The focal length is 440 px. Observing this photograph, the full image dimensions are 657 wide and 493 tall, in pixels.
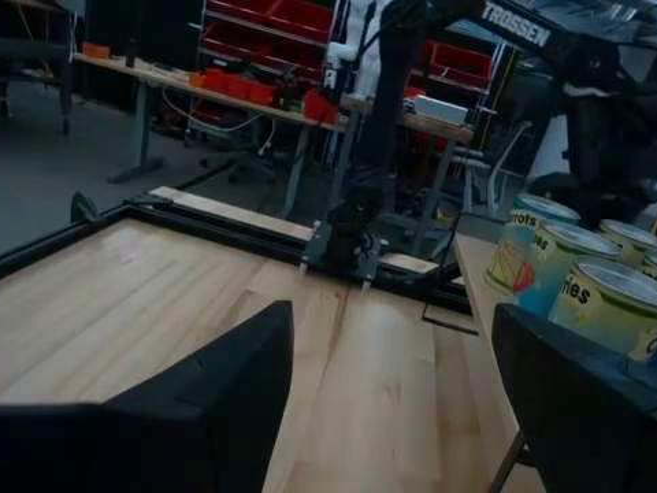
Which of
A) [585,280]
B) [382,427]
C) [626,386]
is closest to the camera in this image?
[626,386]

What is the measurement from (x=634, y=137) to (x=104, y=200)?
315.5 centimetres

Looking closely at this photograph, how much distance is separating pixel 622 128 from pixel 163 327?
0.629 meters

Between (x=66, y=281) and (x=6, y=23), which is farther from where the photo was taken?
(x=6, y=23)

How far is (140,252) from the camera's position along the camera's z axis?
28.07 inches

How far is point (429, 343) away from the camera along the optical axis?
664mm

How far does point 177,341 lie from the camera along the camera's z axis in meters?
0.530

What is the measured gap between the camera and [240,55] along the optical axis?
4.023 metres

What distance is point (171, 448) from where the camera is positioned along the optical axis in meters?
0.051

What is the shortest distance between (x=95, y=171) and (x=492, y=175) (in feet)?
11.012

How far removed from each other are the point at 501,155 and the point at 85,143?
148.45 inches

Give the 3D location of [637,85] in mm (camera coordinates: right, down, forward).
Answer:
(391, -204, 527)

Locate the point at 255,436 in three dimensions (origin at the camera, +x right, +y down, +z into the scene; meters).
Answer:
(-0.013, 0.033, 0.079)

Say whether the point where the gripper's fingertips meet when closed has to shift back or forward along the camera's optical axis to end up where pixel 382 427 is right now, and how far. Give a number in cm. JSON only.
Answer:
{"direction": "forward", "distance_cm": 36.6}

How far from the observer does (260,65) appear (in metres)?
3.804

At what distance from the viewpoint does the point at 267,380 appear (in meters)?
0.084

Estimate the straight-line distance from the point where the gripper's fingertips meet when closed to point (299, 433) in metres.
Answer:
0.377

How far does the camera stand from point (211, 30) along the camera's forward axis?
4.050m

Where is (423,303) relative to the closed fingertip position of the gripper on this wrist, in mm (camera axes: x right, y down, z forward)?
(153, 83, 679)

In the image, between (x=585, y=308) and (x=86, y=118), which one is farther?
(x=86, y=118)

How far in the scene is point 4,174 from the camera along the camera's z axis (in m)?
3.069

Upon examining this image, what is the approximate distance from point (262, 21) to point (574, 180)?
402.3 centimetres

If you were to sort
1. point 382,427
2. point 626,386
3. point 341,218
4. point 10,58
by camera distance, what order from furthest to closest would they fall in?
point 10,58 > point 341,218 > point 382,427 > point 626,386

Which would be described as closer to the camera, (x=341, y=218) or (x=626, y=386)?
(x=626, y=386)

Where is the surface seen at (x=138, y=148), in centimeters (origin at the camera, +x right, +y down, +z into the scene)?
(-155.6, -80.8, 378.0)

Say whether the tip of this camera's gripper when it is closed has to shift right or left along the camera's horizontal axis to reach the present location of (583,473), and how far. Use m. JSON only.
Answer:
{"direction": "right", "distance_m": 0.024}

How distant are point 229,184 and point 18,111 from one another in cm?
237.0
